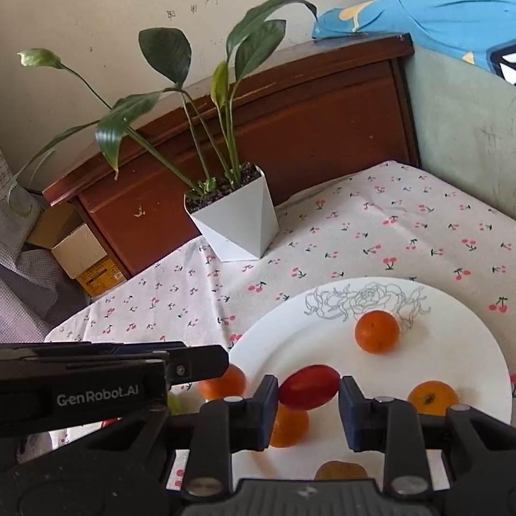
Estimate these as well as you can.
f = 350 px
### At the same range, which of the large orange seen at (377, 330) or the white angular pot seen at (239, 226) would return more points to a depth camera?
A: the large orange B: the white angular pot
B: the white angular pot

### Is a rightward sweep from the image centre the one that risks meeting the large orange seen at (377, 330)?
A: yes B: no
A: yes

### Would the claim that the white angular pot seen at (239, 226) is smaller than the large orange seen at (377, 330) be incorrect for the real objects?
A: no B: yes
B: yes

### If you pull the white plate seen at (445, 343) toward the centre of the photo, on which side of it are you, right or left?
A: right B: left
B: left

